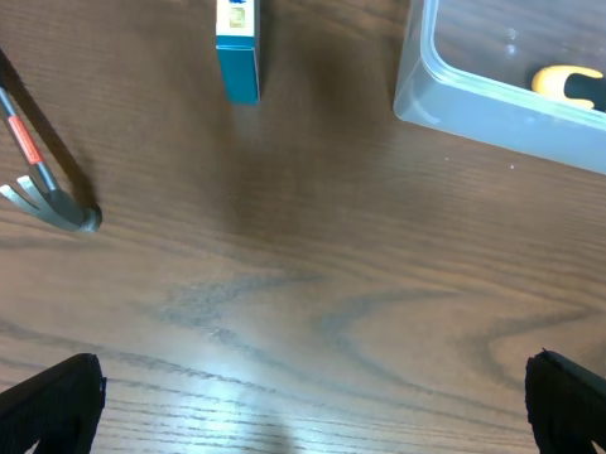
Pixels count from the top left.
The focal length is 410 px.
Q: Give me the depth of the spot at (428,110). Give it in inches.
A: Approx. 10.6 inches.
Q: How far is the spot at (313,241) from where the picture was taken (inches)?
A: Approx. 11.5 inches.
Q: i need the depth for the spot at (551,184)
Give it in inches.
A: Approx. 12.2 inches.
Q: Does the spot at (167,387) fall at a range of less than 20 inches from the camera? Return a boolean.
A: True
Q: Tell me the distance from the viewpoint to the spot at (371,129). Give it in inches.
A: Approx. 11.9 inches.
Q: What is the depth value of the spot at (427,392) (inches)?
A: Approx. 11.3 inches.
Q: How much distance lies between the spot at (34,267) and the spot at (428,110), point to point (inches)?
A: Approx. 11.0 inches.
